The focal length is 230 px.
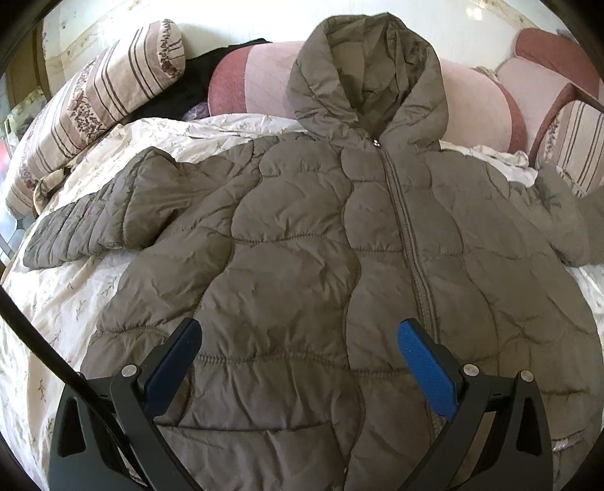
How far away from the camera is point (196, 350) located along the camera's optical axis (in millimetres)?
96

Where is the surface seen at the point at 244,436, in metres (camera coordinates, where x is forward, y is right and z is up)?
(0.092, -0.030, -0.097)

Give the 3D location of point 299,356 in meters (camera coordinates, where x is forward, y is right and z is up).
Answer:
(0.123, -0.001, -0.059)

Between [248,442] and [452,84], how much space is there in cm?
63.4

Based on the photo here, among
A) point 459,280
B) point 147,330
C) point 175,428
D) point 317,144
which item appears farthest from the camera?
point 317,144

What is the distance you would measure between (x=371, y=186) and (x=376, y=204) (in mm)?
31

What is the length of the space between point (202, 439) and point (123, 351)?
79 millimetres

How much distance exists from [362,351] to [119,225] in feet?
0.79

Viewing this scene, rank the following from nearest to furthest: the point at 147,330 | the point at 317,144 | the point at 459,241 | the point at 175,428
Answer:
the point at 175,428 → the point at 147,330 → the point at 459,241 → the point at 317,144

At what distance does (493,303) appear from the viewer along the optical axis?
13.7 centimetres

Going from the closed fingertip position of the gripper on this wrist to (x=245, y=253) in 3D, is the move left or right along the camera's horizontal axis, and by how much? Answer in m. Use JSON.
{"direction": "left", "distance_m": 0.042}

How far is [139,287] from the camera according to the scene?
148 millimetres

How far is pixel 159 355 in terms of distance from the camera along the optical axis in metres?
0.07

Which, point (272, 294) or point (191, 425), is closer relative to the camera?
point (191, 425)

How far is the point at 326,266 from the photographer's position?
0.17m

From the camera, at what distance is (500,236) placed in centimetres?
18.4

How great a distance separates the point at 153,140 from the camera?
1.250 ft

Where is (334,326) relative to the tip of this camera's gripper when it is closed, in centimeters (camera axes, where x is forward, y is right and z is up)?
(0.6, 2.1, -1.1)

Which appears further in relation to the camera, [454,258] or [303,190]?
[303,190]

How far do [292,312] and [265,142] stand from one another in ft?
0.87

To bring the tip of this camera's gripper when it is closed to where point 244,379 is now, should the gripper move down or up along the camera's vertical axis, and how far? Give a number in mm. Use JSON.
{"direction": "down", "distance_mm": 36}

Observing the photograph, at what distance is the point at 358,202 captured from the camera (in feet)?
0.72

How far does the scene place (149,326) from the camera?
13.0cm

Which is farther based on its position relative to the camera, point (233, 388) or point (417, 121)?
point (417, 121)

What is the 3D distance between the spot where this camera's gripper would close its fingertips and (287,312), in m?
0.01

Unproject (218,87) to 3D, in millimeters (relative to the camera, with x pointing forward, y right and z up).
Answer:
(383, -175, 353)

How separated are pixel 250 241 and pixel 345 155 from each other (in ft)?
0.58
